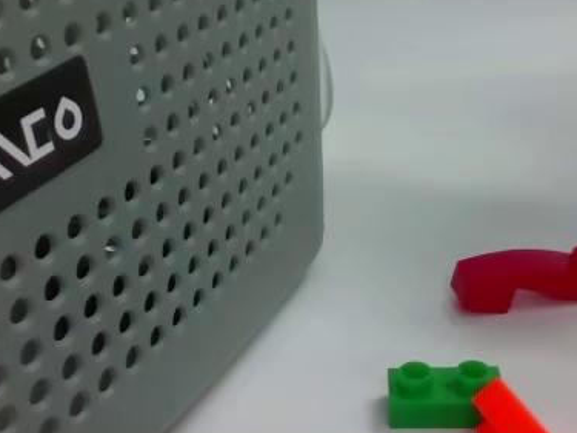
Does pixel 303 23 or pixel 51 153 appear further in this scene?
pixel 303 23

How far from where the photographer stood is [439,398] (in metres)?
0.261

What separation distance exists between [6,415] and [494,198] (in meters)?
0.248

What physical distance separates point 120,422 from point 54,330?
39mm

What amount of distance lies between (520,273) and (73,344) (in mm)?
159

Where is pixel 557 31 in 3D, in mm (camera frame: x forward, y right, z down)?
(614, 174, -120)

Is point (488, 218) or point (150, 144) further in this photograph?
point (488, 218)

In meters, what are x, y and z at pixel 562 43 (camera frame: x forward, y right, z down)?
(0.587, 0.169, -0.107)

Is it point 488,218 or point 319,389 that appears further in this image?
point 488,218

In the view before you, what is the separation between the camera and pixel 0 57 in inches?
7.12

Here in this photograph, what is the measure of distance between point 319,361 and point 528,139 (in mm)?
202

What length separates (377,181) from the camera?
41.8cm

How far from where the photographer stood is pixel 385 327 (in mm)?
310

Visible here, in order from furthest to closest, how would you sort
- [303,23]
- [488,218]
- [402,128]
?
[402,128] → [488,218] → [303,23]

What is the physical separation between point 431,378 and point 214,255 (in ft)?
0.226

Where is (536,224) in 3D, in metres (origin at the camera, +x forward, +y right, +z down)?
(0.370, 0.096, 0.003)

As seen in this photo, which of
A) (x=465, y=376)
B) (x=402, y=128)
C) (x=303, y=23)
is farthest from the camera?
(x=402, y=128)

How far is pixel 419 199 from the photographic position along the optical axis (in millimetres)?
397

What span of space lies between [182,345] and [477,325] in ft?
0.342

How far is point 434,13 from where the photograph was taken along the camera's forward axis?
0.682m

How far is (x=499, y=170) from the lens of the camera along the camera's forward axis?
1.374ft

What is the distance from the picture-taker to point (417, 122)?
0.482 meters

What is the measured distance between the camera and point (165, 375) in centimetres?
24.8
